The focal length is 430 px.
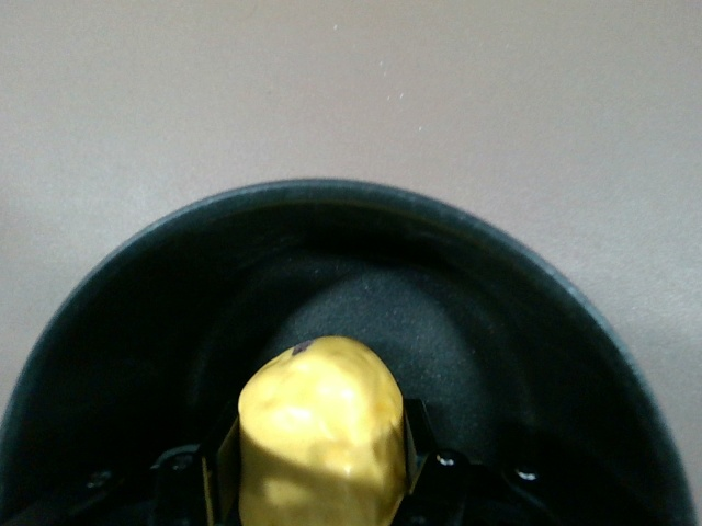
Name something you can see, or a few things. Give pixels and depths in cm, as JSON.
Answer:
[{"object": "bumpy yellow oval potato", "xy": [320, 433], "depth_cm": 13.2}]

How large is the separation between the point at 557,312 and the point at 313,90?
15.0 centimetres

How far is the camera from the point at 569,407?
5.53 inches

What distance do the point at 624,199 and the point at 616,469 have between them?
11.2 cm

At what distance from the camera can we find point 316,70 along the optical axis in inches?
7.78

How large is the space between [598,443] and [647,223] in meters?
0.10

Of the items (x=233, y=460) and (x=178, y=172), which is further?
(x=178, y=172)

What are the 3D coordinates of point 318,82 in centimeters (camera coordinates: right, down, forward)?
(-1.6, -8.5, 19.7)

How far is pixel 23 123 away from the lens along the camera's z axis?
0.723 feet

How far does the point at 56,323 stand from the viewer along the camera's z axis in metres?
0.11

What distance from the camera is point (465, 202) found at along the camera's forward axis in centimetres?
18.2

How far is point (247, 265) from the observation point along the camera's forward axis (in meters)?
0.18

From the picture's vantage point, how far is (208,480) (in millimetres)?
113

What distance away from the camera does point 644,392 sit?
9.0 centimetres

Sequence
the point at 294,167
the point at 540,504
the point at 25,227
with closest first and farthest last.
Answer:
the point at 540,504, the point at 294,167, the point at 25,227

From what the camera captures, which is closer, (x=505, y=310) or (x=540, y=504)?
(x=540, y=504)

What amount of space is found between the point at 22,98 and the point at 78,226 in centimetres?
7.8

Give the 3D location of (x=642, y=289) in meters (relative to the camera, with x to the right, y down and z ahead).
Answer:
(0.117, 0.010, 0.170)
